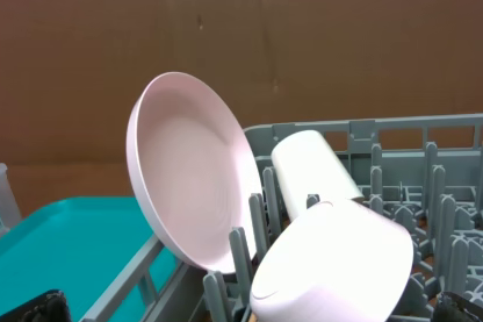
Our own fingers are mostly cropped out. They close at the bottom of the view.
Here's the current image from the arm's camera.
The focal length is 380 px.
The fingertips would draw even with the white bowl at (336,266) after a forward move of 9.6 cm.
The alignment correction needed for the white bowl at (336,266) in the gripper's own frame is 4.8 cm to the right and 6.2 cm down.
